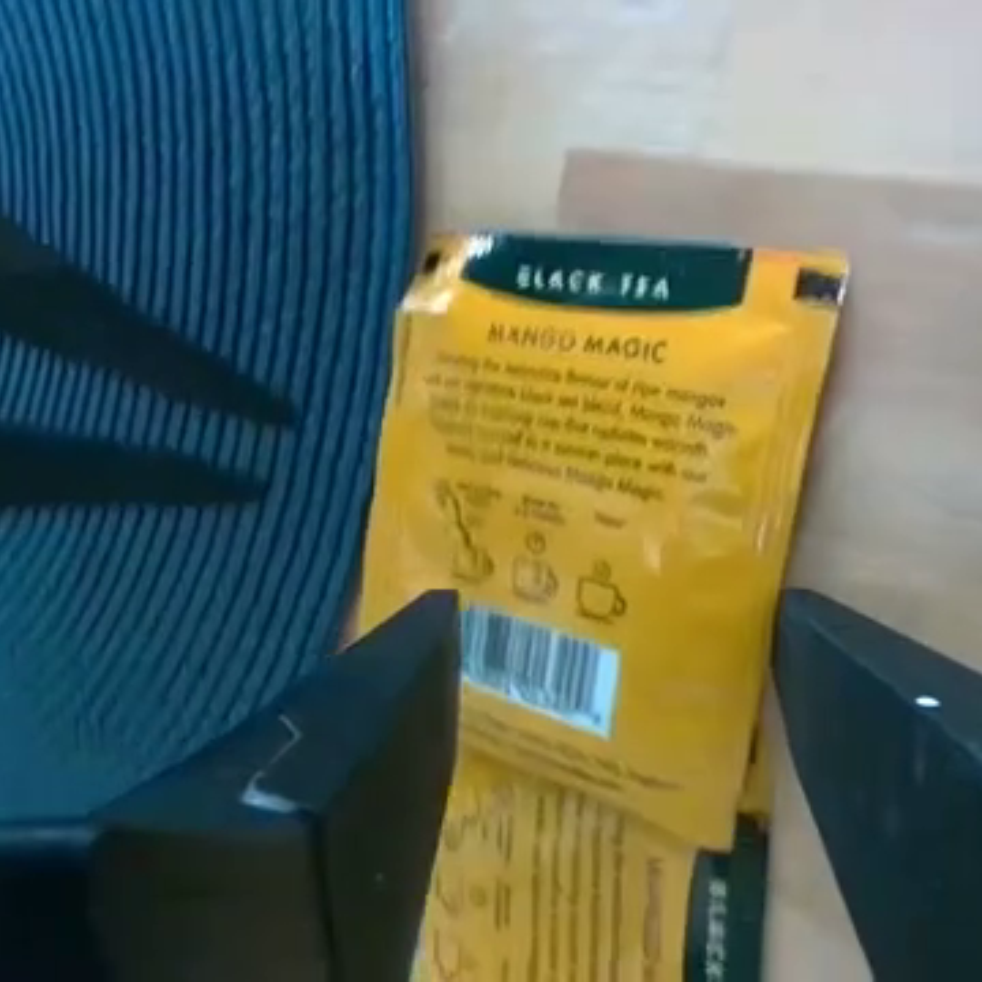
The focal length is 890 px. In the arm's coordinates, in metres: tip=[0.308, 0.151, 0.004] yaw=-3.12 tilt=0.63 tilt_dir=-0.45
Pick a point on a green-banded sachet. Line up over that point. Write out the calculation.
Green-banded sachet: at (598, 465)
Where the gripper would land: (657, 627)
Error right in the picture ≈ -0.009 m
Error up in the picture ≈ 0.020 m
Picture right, in the arm's axes = (cos(yaw), sin(yaw)) = (cos(-3.12), sin(-3.12)) = (-1.000, -0.022)
Picture up, in the arm's axes = (-sin(yaw), cos(yaw)) = (0.022, -1.000)
Move = error right × picture right + error up × picture up = -0.009 × (-1.000, -0.022) + 0.020 × (0.022, -1.000) = (0.009, -0.020) m
Target = tip + move = (0.308, 0.151) + (0.009, -0.020) = (0.317, 0.131) m
Distance to move = √(0.009² + (-0.020)²) = 0.022 m
Lined up before moving (within 0.02 m)? 0.022 ≥ 0.02, so no
